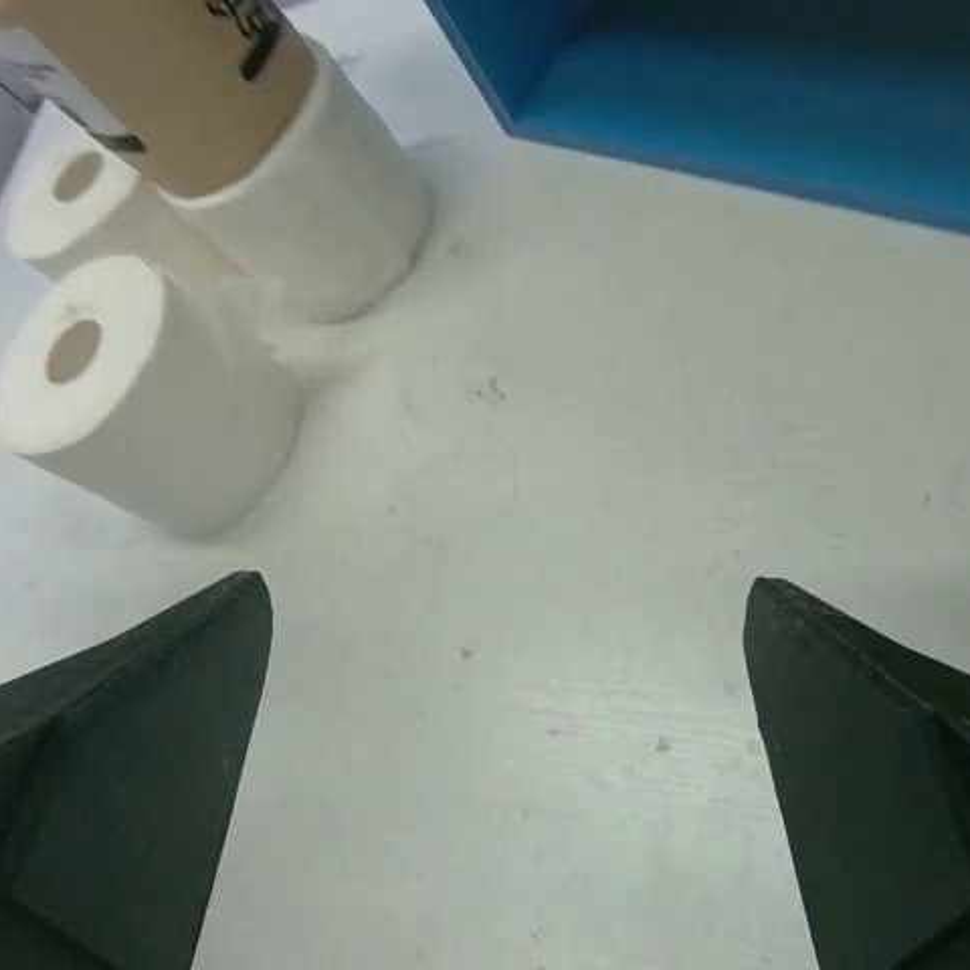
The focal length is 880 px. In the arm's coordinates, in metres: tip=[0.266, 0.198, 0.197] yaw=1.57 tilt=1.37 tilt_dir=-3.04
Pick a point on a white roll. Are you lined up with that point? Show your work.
White roll: at (146, 399)
Spot straight below the gripper: (753, 763)
Offset right in the picture ≈ -0.229 m
Offset up in the picture ≈ 0.157 m
Picture right, in the arm's axes = (cos(yaw), sin(yaw)) = (cos(1.57), sin(1.57)) = (0.001, 1.000)
Picture up, in the arm's axes = (-sin(yaw), cos(yaw)) = (-1.000, 0.001)
Move = offset right · picture right + offset up · picture up = -0.229 · (0.001, 1.000) + 0.157 · (-1.000, 0.001) = (-0.157, -0.229) m
Goal = tip + move = (0.266, 0.198) + (-0.157, -0.229) = (0.109, -0.031) m
Distance to move = √((-0.157)² + (-0.229)²) = 0.278 m
Lined up (within 0.02 m)? 0.278 ≥ 0.02, so no
